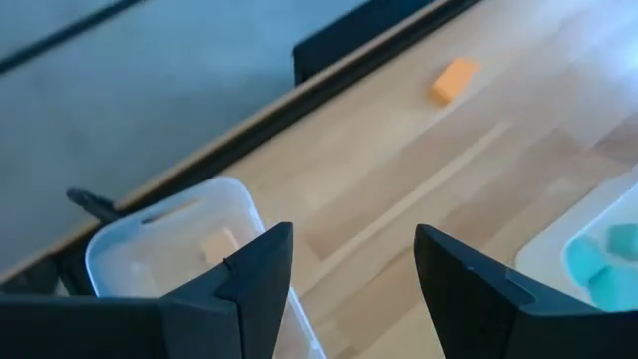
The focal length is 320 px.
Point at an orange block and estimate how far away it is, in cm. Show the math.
Location: (453, 81)
Endpoints: (444, 72), (463, 88)
Span in pixels = √((463 − 444)² + (88 − 72)²) = 25 px
Actual span ≈ 3.2 cm
Depth = focal length × actual span / span in pixels = 320 × 3.2 / 25 = 41.0 cm
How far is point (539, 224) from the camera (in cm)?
37.0
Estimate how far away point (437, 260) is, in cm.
8.5
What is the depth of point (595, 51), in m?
0.453
